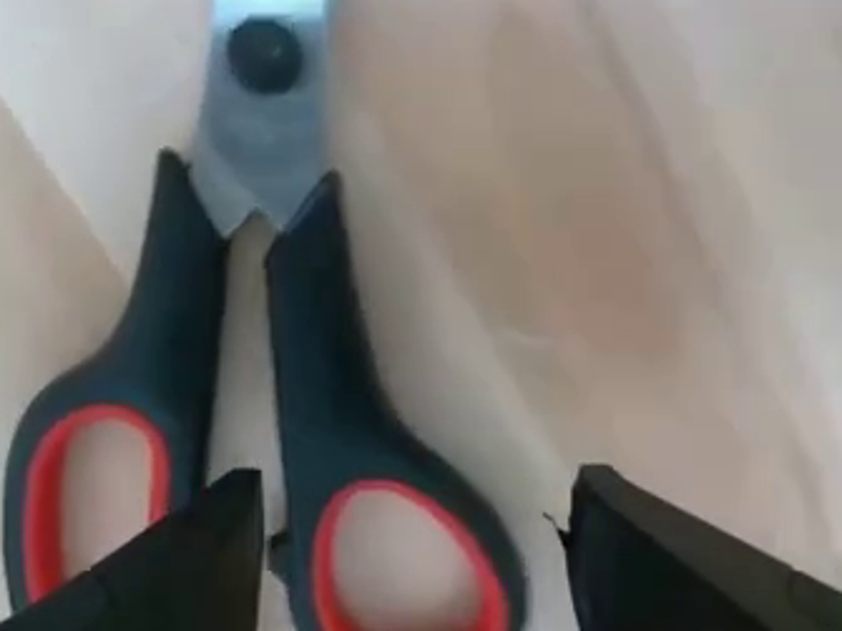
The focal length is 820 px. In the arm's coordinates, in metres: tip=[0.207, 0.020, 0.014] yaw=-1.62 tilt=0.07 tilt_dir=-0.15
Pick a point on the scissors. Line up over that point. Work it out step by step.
Scissors: pixel (262, 172)
Going straight down, the gripper lands at: (406, 439)
Offset right in the image ≈ -0.022 m
Offset up in the image ≈ 0.042 m
Image right, in the arm's axes = (cos(yaw), sin(yaw)) = (cos(-1.62), sin(-1.62)) = (-0.049, -0.999)
Image up, in the arm's axes = (-sin(yaw), cos(yaw)) = (0.999, -0.049)
Move = offset right × image right + offset up × image up = -0.022 × (-0.049, -0.999) + 0.042 × (0.999, -0.049) = (0.043, 0.020) m
New position = tip + move = (0.207, 0.020) + (0.043, 0.020) = (0.250, 0.040) m
Distance to move = √(0.043² + 0.020²) = 0.047 m
Lined up before moving (within 0.02 m)? 0.047 ≥ 0.02, so no
